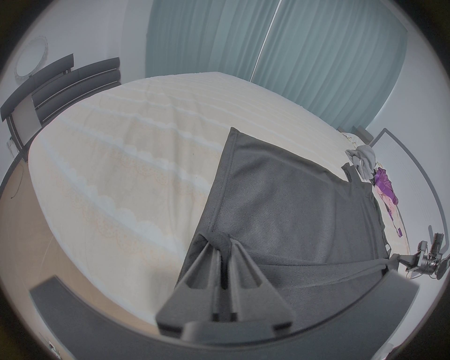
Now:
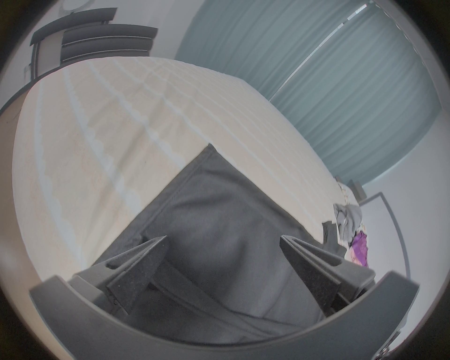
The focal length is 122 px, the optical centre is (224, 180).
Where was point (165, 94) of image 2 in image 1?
[172, 103]
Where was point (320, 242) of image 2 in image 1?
[347, 181]
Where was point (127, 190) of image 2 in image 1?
[192, 176]
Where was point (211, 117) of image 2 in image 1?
[217, 109]
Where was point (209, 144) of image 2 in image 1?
[232, 127]
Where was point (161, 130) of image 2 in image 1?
[190, 129]
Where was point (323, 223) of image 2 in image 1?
[343, 167]
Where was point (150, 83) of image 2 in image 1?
[152, 100]
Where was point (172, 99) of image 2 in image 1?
[180, 105]
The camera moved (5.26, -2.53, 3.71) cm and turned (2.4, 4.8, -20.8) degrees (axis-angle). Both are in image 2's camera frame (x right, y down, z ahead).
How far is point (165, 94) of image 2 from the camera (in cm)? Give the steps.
In image 1: (172, 103)
Lens distortion: too large to triangulate
Depth ≈ 21.6 cm
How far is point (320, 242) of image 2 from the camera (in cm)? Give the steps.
In image 1: (347, 181)
Lens distortion: too large to triangulate
Depth ≈ 25.3 cm
